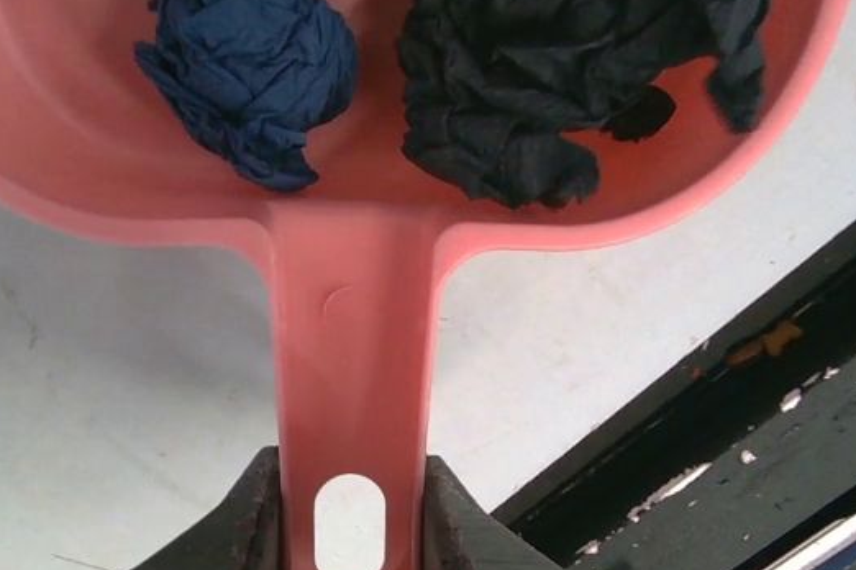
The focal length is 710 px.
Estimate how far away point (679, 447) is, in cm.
18.5
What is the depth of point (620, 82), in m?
0.103
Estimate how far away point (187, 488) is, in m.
0.171
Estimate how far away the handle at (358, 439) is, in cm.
12.5
